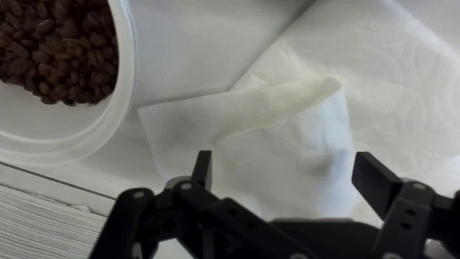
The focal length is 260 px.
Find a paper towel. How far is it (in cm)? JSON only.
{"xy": [272, 130], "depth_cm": 15.7}
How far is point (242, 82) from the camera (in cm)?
17.5
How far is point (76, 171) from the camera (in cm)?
23.7
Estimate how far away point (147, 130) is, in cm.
20.1
